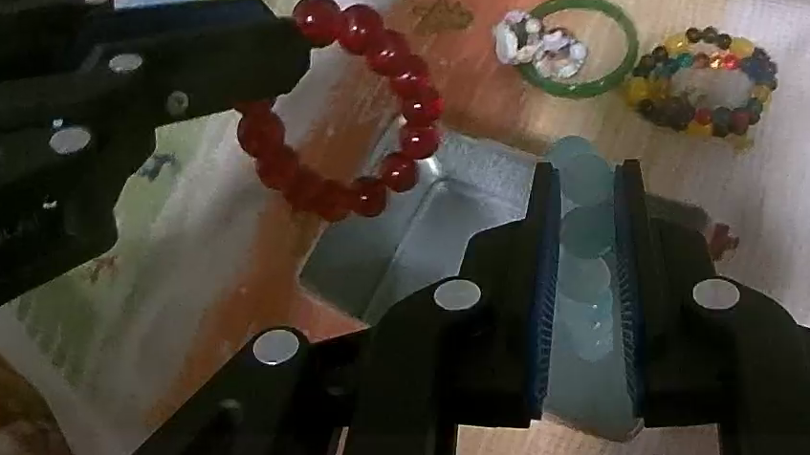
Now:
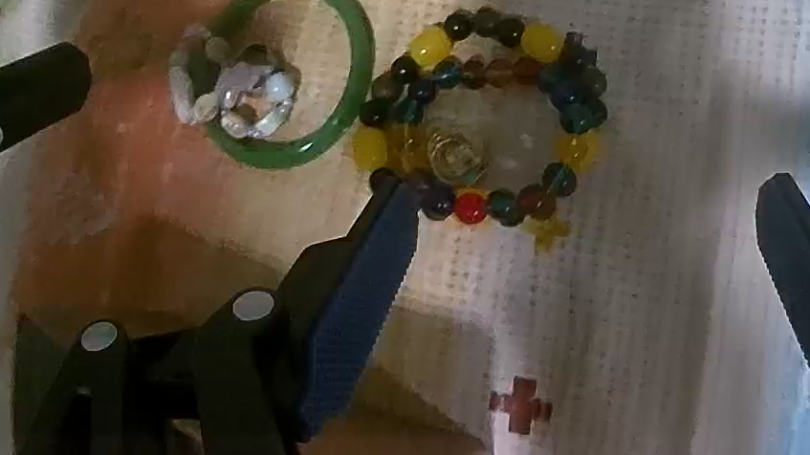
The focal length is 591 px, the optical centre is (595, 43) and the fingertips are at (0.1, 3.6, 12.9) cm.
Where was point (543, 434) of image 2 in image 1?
[731, 257]
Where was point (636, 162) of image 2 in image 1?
[789, 112]
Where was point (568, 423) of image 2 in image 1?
[747, 250]
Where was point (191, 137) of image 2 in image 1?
[504, 72]
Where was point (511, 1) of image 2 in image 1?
[722, 26]
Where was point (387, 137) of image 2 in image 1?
[649, 85]
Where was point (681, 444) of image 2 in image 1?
out of view
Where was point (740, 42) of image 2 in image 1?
out of view
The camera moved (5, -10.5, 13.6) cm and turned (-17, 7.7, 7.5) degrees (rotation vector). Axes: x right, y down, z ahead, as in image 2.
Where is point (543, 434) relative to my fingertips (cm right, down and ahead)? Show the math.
Match in image 1: (731, 257)
Lens distortion: too large to triangulate
Estimated depth ~ 15.0 cm
Right of the camera ~ -1.6 cm
Down from the camera ~ 11.9 cm
From the fingertips = (right, down, depth) - fingertips = (-1.6, 11.9, 15.0) - (0.1, 3.6, 12.9) = (-1.7, 8.3, 2.1) cm
Between the fingers? no
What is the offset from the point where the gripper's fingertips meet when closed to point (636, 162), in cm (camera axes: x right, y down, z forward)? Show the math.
Match in image 1: (789, 112)
Lens distortion: small
Without the rotation = (789, 112) rotated by (17, -7.7, -7.5) degrees = (702, -84)
Disparity in y = -84 - 162 = -246 px
Pixels from centre = -84 - 43 = -127 px
Depth = (focal length * move down - pixels from centre * move ahead) / disparity = (591 * (-10.5) - (-127) * 13.6) / (-246) = (-6205.5 - (-1727.2)) / (-246) = -4478.3 / (-246) = 18.2 cm
Right of the camera = (x - centre x) * depth / focal length = (636 - 595) * 18.2 / 591 = 1.3 cm
Down from the camera = (y - centre y) * depth / focal length = (162 - 43) * 18.2 / 591 = 3.7 cm
From the fingertips = (right, down, depth) - fingertips = (1.3, 3.7, 18.2) - (0.1, 3.6, 12.9) = (1.2, 0.1, 5.3) cm
Between the fingers? no
